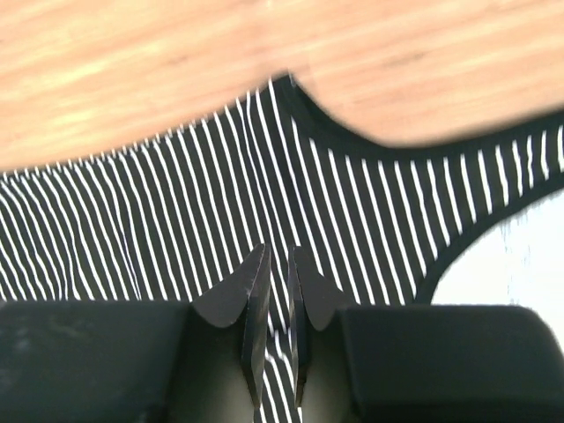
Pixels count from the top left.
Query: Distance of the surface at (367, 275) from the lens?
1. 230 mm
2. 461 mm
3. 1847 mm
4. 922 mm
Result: 1
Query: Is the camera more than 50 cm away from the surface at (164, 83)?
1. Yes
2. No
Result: 2
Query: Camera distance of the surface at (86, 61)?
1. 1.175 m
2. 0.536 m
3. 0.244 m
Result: 3
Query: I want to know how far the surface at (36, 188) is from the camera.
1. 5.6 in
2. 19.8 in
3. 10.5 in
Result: 3
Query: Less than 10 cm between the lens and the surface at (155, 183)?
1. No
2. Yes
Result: 1
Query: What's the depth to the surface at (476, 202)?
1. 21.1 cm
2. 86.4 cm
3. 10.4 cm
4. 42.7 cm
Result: 1
